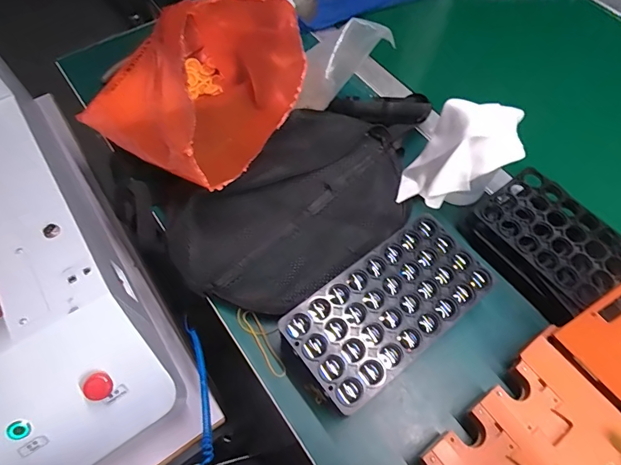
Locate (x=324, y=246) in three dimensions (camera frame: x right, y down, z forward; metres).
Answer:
(0.016, 0.016, 0.459)

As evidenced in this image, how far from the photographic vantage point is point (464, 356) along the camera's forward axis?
16.26 inches

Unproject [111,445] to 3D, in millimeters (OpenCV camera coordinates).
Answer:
(-236, 253, 480)

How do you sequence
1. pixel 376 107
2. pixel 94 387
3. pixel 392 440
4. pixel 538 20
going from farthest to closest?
pixel 538 20 → pixel 376 107 → pixel 94 387 → pixel 392 440

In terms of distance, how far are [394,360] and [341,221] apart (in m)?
0.172

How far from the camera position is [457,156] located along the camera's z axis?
0.414m

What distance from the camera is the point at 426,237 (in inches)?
16.25

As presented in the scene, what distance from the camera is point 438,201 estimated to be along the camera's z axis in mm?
465

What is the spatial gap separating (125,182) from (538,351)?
492 mm

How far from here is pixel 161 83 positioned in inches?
17.20

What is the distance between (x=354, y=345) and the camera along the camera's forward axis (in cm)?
35.8

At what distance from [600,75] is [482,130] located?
0.573 m

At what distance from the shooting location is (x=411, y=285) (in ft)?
1.275

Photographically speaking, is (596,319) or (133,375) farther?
(133,375)

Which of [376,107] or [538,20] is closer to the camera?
[376,107]

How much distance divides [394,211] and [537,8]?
60.2 cm

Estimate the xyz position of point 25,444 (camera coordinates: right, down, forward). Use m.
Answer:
(-0.311, 0.232, 0.442)

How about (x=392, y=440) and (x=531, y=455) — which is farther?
(x=392, y=440)

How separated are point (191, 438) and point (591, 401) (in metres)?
0.489

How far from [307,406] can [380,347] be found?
0.094m

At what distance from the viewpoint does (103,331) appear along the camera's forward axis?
45.5cm

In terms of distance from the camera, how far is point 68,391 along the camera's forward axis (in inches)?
17.73

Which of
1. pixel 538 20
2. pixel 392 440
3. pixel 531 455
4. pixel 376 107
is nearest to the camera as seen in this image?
pixel 531 455
